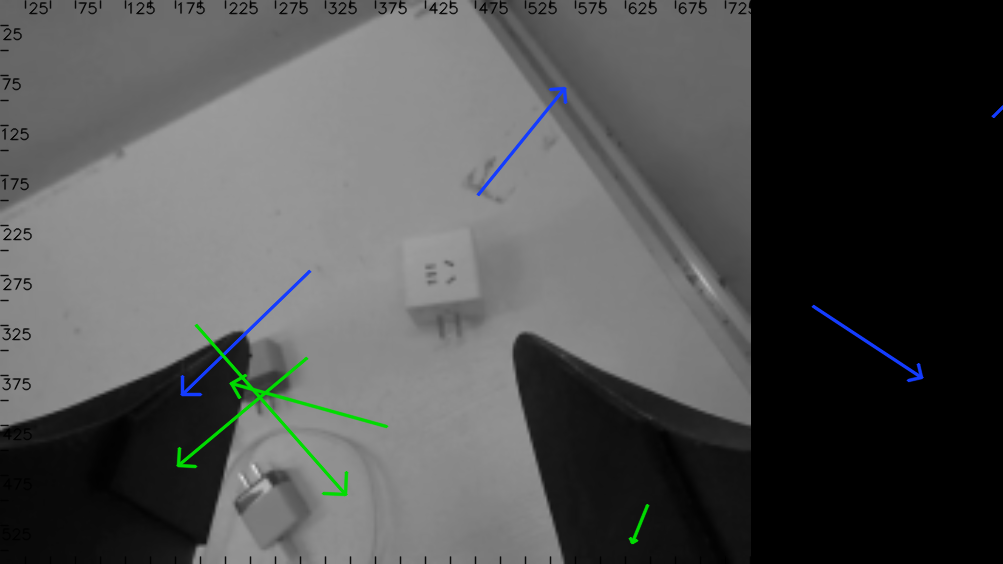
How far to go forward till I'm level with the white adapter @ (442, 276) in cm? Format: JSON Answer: {"result_cm": 14.5}
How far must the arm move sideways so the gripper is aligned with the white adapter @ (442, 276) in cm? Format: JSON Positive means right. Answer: {"right_cm": 4.4}
